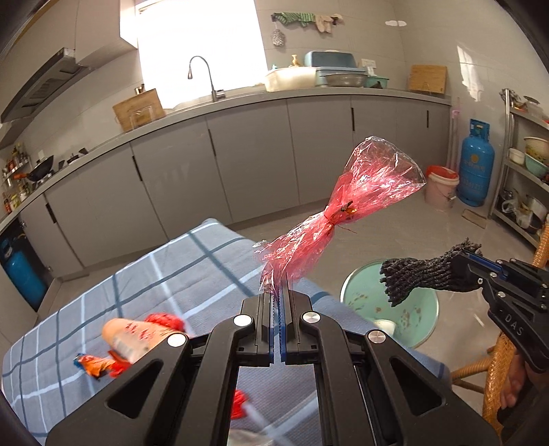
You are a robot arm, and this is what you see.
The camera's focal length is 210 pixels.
Input: Is the point at (341, 192) or is the blue checked cloth @ (165, 274) the farther one from the camera?
1: the blue checked cloth @ (165, 274)
2: the point at (341, 192)
Output: 1
Input: Does the camera see the orange tube @ (134, 338) at a greater distance than the point at (450, 231)?
1: No
2: Yes
Output: 1
Input: How far off is the point at (107, 107) from whoever took this picture?
1: 453 centimetres
2: 108 centimetres
3: 281 centimetres
4: 174 centimetres
Output: 2
